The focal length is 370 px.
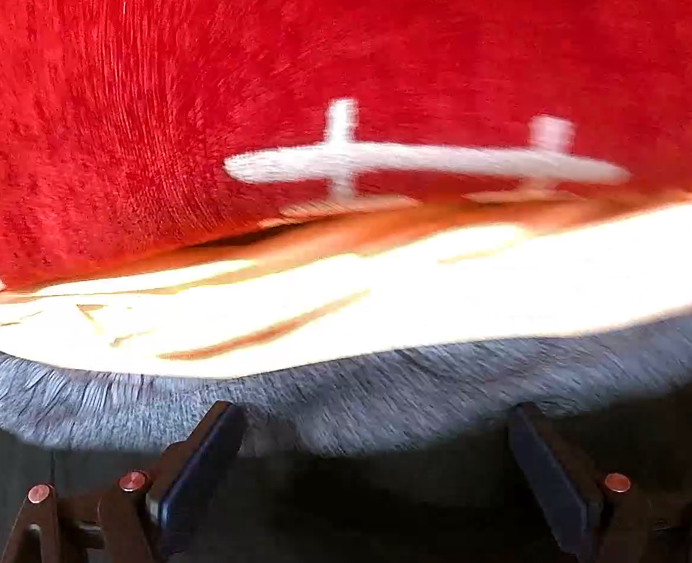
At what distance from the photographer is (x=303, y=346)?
0.387 feet

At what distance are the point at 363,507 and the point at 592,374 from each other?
0.09 metres

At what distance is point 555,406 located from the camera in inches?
4.11

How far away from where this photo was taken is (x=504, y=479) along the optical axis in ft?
0.33

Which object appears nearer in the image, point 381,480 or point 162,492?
point 162,492

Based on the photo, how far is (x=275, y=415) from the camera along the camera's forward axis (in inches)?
4.66

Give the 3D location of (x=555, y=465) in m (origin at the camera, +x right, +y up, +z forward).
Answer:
(0.052, -0.046, 0.073)

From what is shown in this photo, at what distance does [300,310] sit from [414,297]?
3.6 centimetres

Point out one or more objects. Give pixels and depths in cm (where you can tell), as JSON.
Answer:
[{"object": "pale sheet", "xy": [431, 285], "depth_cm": 11.4}, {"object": "red blanket", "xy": [311, 46]}]

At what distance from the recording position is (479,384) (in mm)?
112

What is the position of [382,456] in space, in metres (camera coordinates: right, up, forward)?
(0.011, -0.057, 0.110)

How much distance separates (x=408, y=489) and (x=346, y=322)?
59 millimetres

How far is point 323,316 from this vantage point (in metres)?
0.12

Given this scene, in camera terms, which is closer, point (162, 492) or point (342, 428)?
point (162, 492)

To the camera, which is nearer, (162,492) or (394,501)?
(162,492)

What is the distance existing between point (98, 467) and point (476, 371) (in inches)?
6.25

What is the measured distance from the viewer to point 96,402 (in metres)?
0.13

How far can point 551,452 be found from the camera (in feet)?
0.25
